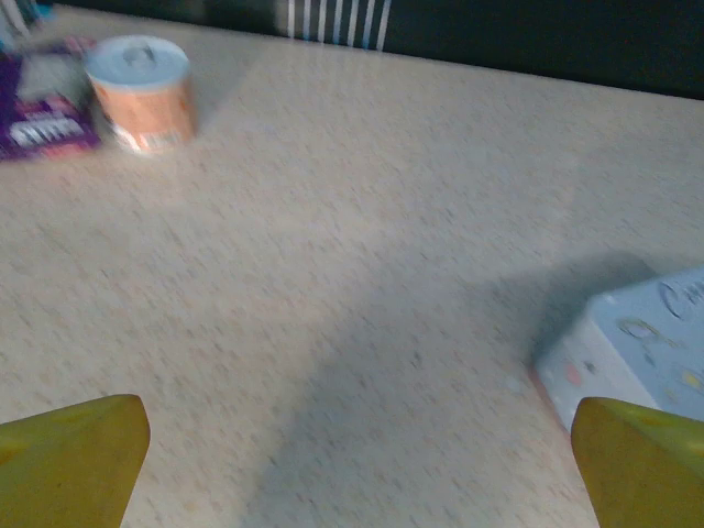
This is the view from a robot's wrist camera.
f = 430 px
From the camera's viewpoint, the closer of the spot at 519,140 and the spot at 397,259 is the spot at 397,259.
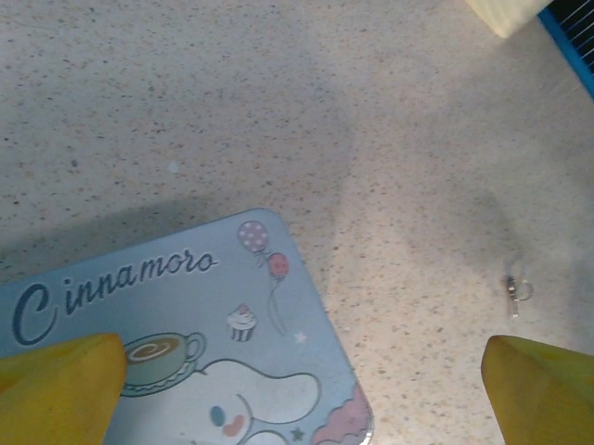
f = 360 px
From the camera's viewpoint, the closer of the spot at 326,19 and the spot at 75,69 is the spot at 75,69.
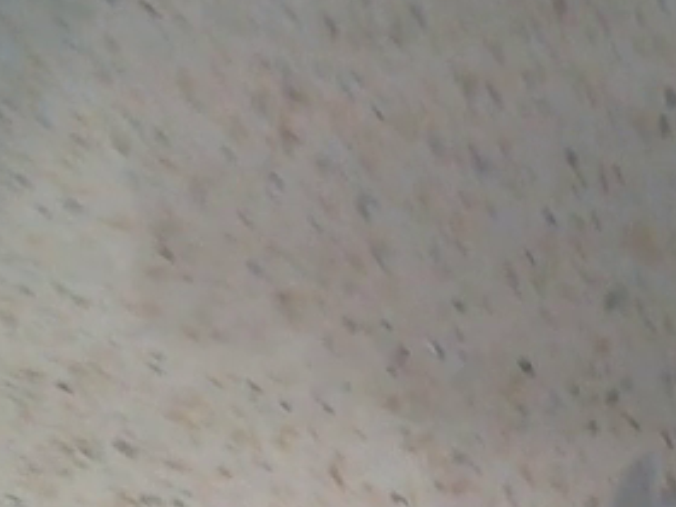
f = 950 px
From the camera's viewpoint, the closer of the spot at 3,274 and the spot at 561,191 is the spot at 561,191.
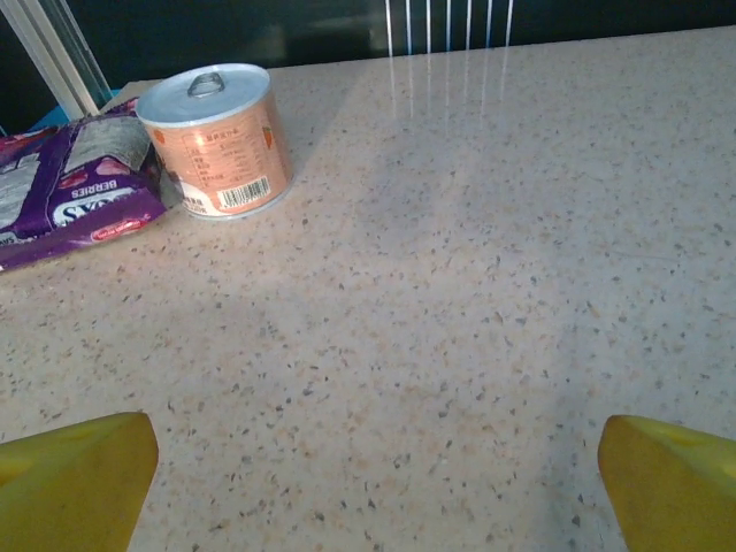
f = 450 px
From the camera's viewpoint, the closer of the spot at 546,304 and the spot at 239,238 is the spot at 546,304.
